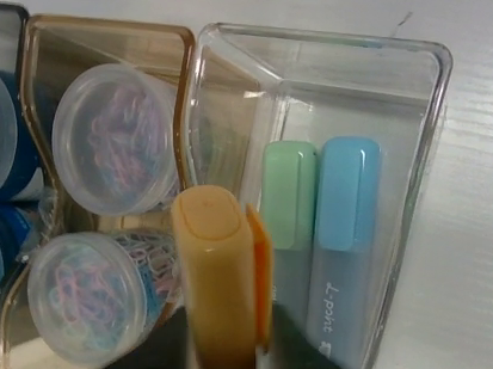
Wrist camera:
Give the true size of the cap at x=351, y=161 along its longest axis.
I'd say 43 mm.

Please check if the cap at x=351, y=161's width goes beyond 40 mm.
no

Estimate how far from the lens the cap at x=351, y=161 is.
Its depth is about 179 mm.

